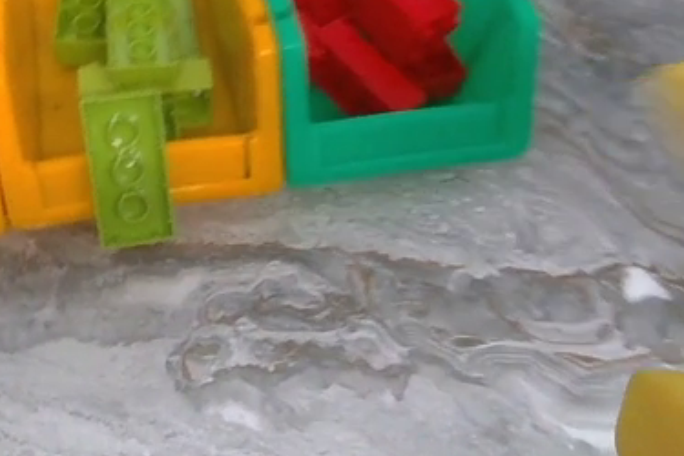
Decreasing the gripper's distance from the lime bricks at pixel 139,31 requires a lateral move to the left.
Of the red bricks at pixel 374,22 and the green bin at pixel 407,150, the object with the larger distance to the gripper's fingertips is the red bricks.
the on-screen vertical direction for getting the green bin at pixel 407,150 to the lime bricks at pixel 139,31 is up
